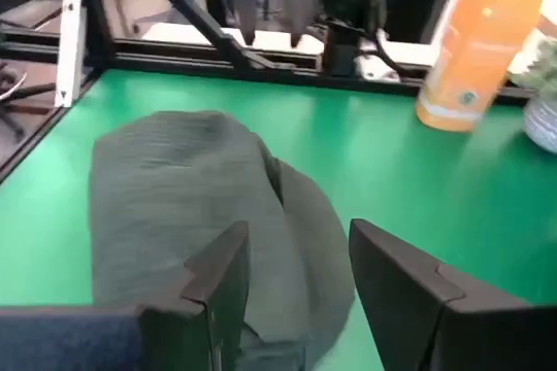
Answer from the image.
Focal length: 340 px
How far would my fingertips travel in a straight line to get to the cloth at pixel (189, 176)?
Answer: 15.8cm
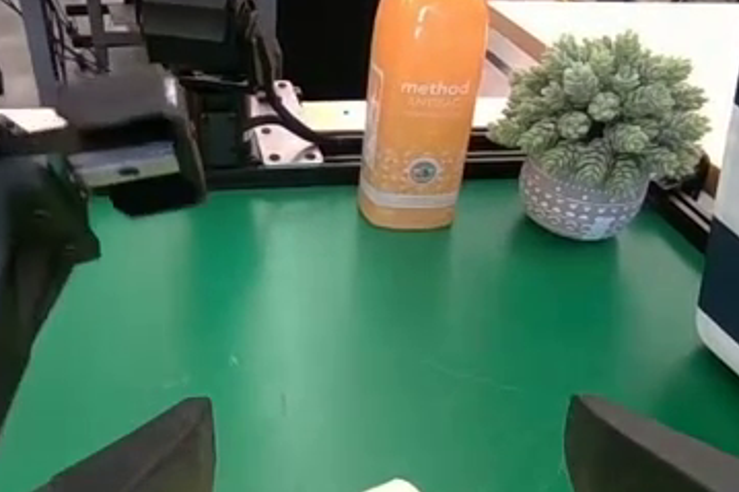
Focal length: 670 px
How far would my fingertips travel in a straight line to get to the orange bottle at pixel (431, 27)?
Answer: 38.7cm
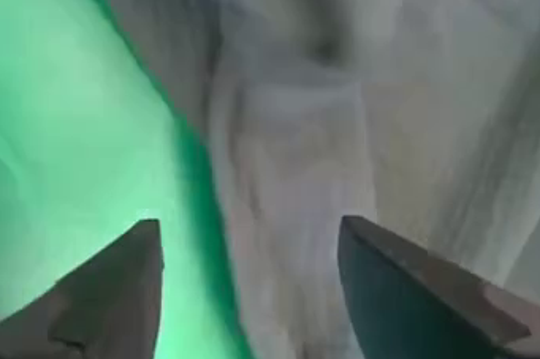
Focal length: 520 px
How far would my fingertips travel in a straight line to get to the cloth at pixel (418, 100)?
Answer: 16.1cm
